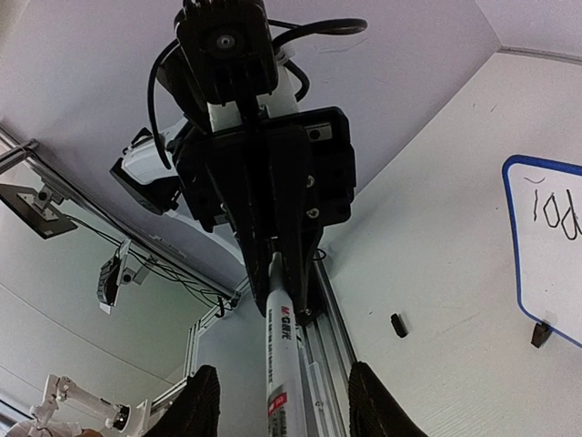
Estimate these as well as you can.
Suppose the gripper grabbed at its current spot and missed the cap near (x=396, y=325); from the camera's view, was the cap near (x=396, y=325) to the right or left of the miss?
Right.
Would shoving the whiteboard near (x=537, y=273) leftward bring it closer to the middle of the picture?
Yes.
